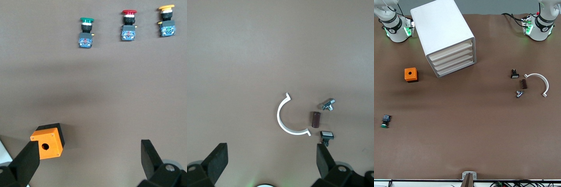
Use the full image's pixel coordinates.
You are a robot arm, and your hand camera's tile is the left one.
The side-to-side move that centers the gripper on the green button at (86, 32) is 2.5 cm to the left.
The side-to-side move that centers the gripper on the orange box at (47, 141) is 13.9 cm to the left.
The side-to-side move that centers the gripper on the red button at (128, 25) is 8.4 cm to the right.
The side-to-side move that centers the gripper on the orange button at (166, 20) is 18.4 cm to the right.
